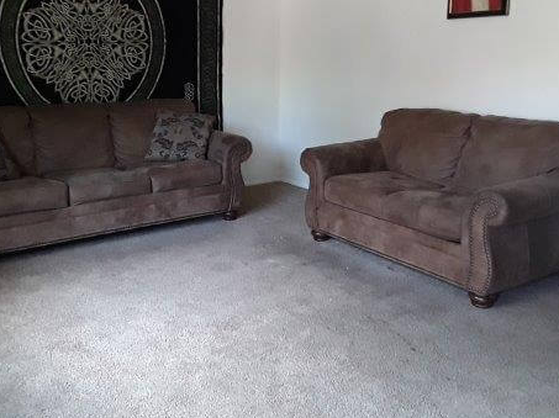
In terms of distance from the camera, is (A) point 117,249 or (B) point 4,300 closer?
(B) point 4,300

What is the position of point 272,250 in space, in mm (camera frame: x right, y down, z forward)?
(-48, 267, 3909)

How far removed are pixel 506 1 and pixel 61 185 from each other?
2991 millimetres

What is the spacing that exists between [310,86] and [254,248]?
200cm

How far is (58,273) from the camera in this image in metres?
3.50

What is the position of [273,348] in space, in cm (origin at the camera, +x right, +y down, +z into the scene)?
(-3, 60, 267)

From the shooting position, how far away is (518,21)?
145 inches

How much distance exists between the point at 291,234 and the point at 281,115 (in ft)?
6.06

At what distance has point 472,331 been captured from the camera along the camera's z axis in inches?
112

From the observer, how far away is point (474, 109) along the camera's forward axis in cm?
405

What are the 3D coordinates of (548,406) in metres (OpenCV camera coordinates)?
(0.99, 0.72, 2.28)

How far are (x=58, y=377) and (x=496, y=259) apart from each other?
2.05 meters

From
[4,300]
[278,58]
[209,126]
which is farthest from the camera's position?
[278,58]

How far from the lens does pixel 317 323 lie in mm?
2913

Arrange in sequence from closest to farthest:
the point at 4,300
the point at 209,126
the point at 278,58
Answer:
1. the point at 4,300
2. the point at 209,126
3. the point at 278,58

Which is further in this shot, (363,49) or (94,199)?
(363,49)

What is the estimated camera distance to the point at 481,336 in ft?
9.19

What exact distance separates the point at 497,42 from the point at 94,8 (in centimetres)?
288

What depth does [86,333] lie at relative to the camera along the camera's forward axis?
2.78 meters

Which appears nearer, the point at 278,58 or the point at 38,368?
the point at 38,368

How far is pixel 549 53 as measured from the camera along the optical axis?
3.56 meters

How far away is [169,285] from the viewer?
11.0 ft

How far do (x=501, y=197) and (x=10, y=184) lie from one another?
2.77 meters
